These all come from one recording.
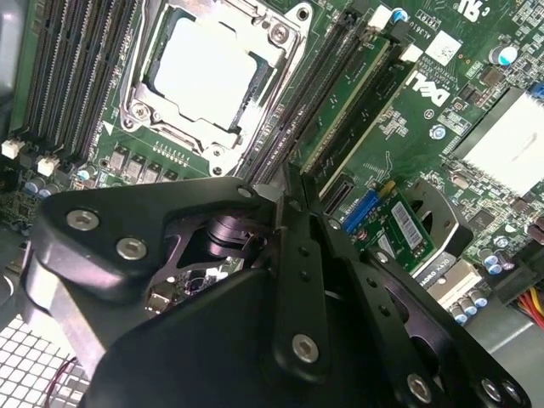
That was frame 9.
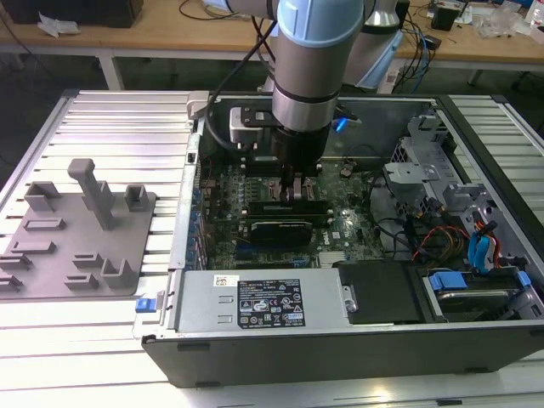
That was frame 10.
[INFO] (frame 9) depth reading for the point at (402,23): 14.3 cm
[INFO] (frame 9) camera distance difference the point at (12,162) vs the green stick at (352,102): 3.2 cm
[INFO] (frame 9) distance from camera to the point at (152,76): 17.2 cm
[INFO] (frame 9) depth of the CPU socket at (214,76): 16.8 cm
